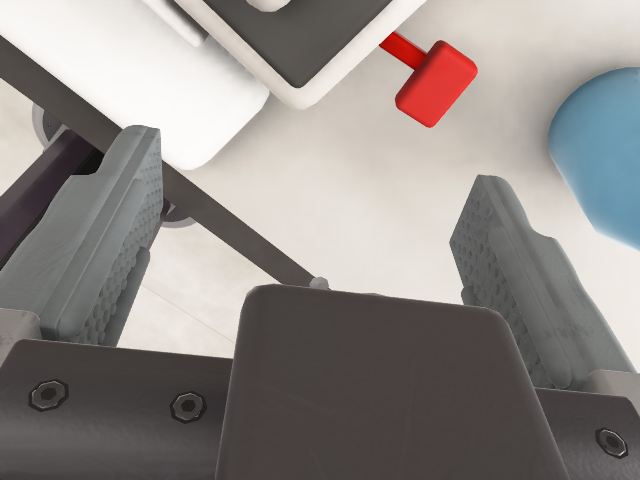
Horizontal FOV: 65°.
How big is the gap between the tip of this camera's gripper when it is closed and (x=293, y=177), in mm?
163

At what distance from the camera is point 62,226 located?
0.10 metres

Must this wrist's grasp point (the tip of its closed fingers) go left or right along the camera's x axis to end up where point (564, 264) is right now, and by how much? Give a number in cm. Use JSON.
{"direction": "right", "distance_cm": 6.1}

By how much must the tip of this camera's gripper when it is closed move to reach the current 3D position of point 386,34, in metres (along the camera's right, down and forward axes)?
(0.024, -0.055, 0.016)

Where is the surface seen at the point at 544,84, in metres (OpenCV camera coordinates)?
(0.123, -0.085, 0.274)

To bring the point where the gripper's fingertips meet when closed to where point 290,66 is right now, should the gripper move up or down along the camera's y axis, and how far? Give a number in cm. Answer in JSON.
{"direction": "up", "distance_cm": 4.5}

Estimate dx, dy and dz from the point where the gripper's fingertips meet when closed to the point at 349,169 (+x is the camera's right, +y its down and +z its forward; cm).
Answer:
(1.9, -2.8, 15.5)

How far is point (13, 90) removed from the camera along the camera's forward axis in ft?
3.95

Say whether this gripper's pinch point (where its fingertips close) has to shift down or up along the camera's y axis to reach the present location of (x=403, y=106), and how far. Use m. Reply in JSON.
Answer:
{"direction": "up", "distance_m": 0.041}

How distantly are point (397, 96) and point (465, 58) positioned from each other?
0.102 ft

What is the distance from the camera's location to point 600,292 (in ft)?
1.21

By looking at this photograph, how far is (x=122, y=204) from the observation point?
11.4 cm

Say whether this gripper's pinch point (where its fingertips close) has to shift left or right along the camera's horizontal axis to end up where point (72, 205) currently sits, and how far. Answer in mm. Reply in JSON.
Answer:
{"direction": "left", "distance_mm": 53}

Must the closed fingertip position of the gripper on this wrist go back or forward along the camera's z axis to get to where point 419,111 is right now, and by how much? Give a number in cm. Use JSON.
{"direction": "forward", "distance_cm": 5.7}

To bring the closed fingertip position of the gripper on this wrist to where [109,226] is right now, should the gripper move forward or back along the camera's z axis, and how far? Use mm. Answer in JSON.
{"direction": "back", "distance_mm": 50}

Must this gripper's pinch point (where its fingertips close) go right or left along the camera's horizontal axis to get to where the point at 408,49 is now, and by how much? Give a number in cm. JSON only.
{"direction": "right", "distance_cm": 3.7}

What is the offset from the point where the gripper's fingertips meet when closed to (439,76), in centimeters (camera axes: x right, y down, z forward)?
(5.0, -5.1, 4.8)

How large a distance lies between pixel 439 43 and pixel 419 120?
0.105ft

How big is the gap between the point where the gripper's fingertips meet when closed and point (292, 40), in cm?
5.4

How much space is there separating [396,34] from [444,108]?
0.120ft
